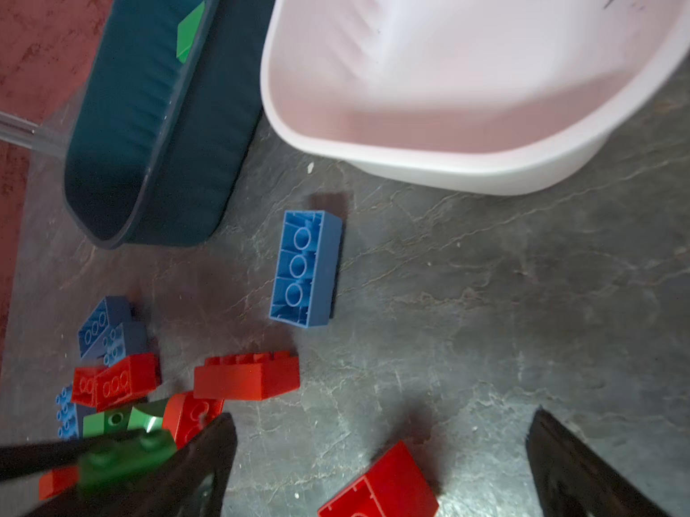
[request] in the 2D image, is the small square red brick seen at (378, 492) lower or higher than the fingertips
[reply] lower
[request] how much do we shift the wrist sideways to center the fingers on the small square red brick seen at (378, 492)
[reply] right 2 mm
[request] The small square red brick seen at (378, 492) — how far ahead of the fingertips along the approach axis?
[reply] ~9 mm
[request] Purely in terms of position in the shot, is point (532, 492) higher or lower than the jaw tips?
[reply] lower
